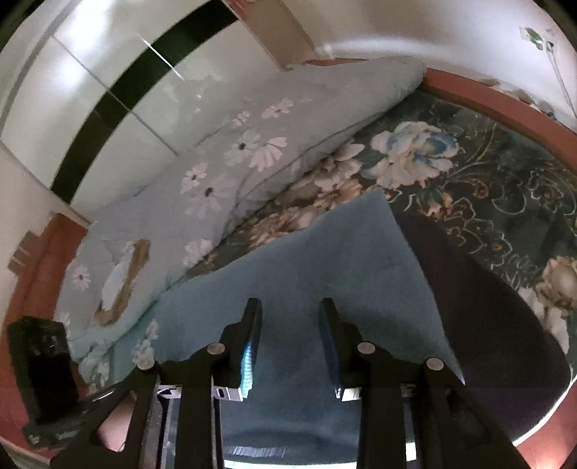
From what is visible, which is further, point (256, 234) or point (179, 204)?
point (179, 204)

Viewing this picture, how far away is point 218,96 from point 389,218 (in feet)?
5.733

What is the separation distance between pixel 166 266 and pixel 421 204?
65.7cm

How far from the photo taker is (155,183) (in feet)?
4.210

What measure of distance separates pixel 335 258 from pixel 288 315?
39mm

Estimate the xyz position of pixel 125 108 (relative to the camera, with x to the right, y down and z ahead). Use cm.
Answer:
(-118.2, -93.1, 118.3)

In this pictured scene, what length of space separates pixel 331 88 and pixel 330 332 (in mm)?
737

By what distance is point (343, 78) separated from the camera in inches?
23.69

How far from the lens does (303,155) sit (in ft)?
1.624

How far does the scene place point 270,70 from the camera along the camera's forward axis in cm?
144.1

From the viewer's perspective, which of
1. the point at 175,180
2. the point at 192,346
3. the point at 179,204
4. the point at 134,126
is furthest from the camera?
the point at 134,126

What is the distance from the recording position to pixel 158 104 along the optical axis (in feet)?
4.206

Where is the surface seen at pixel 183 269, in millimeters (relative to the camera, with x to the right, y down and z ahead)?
(-294, 96, 594)

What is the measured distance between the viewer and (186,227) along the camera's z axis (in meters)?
0.624

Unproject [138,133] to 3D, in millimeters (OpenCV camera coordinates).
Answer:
(-1116, -766, 1337)

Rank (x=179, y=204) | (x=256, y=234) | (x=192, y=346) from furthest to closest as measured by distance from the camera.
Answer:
(x=179, y=204), (x=256, y=234), (x=192, y=346)

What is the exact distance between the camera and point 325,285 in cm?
11.6

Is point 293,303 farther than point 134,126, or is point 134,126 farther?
point 134,126

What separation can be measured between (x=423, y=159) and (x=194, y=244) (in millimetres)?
568

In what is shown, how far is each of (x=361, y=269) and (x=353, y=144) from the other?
45.2cm

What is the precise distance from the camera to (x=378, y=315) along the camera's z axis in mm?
96

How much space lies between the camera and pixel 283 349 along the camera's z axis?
0.106 meters

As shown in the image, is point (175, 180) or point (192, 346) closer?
point (192, 346)
